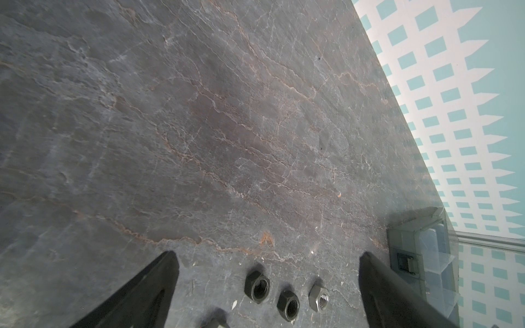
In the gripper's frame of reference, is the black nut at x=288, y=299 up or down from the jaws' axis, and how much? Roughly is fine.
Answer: 11 cm down
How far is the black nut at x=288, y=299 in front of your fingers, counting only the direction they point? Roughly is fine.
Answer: 4 cm
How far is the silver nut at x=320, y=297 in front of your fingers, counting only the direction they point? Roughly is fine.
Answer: 6 cm
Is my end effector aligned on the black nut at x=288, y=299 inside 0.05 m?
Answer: no
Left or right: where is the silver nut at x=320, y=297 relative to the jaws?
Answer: right
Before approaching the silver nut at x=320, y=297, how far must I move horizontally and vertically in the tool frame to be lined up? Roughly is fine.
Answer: 6 cm to the right, 14 cm down
